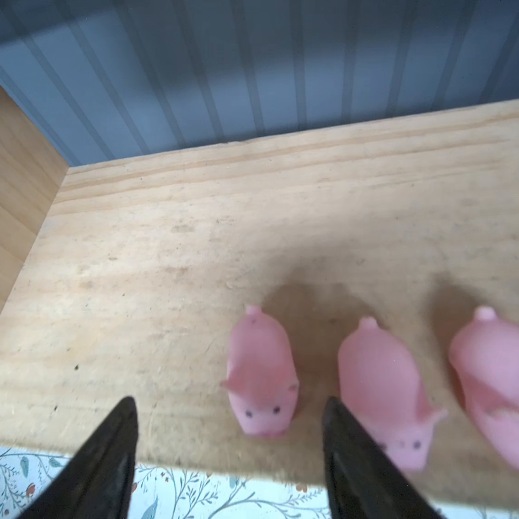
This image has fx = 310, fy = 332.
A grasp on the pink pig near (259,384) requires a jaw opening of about 2.9 centimeters.
